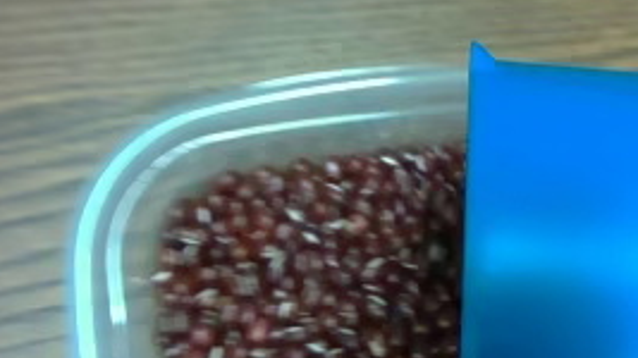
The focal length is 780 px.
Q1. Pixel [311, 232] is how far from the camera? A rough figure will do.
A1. It's 22 centimeters away.

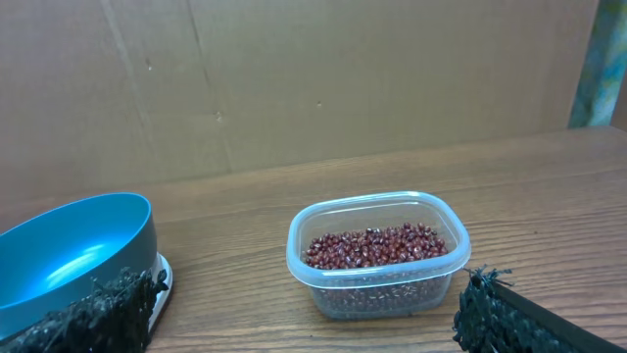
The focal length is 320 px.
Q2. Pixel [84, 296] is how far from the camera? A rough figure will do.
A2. It's 26 centimeters away.

